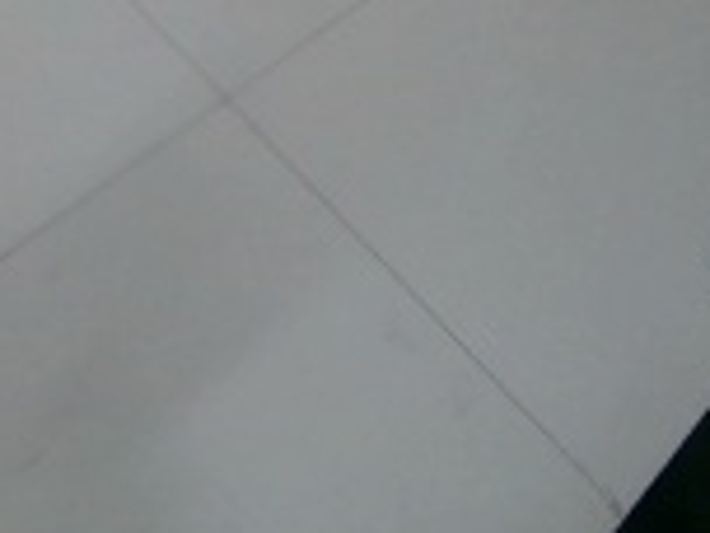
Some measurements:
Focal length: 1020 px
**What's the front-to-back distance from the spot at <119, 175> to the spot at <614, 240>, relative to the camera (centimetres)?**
~3.8 cm.

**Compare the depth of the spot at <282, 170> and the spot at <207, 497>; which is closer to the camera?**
The spot at <207, 497>.

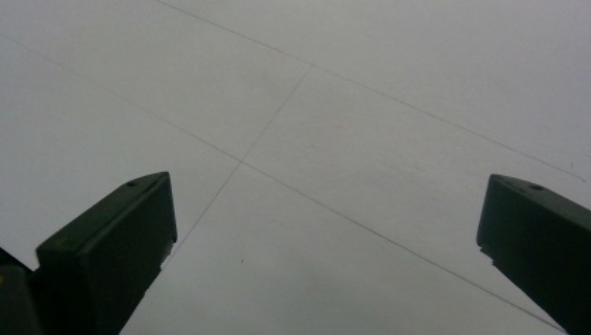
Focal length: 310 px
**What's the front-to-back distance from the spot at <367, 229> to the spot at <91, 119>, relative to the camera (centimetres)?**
~3.2 cm.

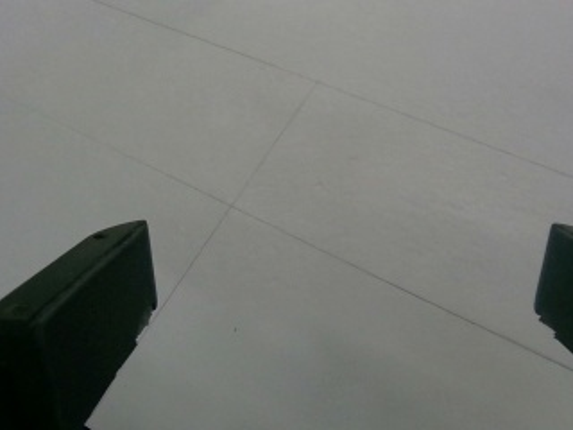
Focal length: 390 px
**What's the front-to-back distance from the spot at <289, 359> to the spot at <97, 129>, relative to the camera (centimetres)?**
~6.1 cm.

